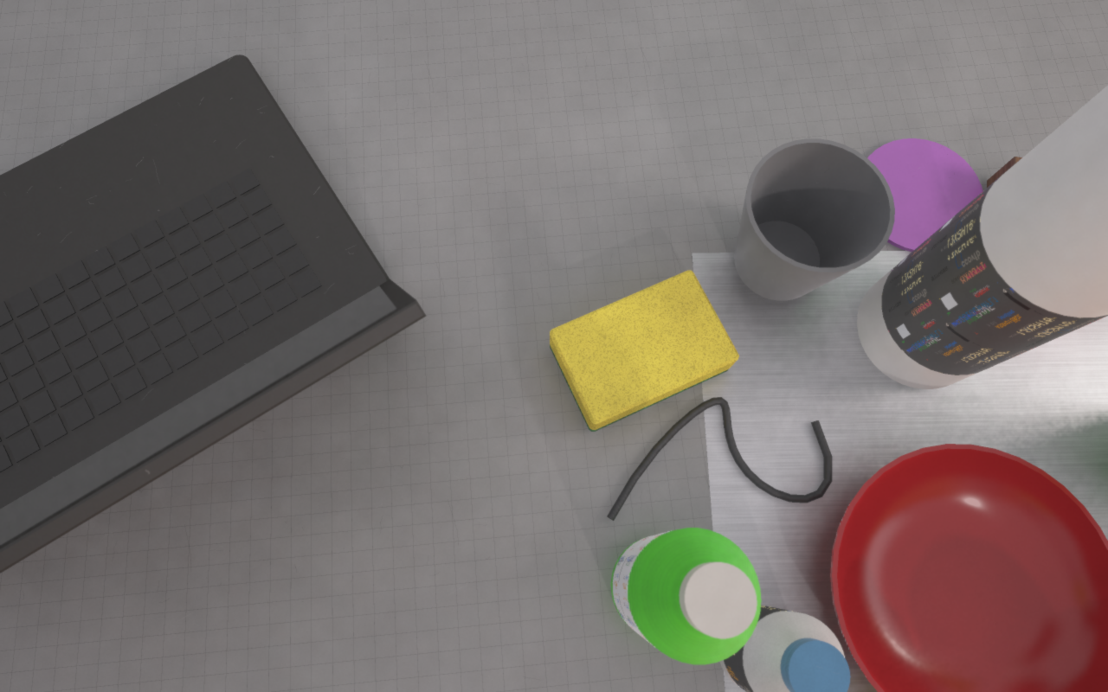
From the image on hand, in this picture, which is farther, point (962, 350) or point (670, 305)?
point (670, 305)

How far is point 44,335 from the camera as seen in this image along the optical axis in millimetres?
500

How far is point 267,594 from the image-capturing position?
0.466 m

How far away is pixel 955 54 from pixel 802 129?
14.7 cm

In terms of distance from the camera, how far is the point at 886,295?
47.5 cm

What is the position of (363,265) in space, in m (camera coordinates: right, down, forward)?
(-0.135, -0.058, 0.518)

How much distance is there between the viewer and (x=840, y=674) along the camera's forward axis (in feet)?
1.163

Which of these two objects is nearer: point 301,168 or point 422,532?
point 422,532

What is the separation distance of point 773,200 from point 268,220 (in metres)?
0.361

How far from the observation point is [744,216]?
46.0 centimetres

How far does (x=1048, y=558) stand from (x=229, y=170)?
61.6 cm

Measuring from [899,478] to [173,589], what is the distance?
470 millimetres

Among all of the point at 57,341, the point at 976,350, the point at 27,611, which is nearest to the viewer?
the point at 976,350

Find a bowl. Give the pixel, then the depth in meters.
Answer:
(971, 577), 0.467 meters

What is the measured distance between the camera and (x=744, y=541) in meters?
0.477

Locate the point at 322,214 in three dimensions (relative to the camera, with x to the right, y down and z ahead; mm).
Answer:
(-168, -96, 529)

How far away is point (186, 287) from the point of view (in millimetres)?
511

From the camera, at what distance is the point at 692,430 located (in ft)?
1.633
